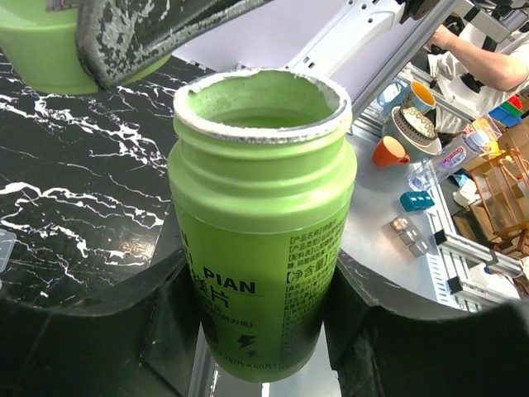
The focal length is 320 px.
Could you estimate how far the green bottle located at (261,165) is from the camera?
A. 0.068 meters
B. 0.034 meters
A.
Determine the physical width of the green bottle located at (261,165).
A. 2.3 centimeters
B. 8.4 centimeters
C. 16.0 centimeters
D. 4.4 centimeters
D.
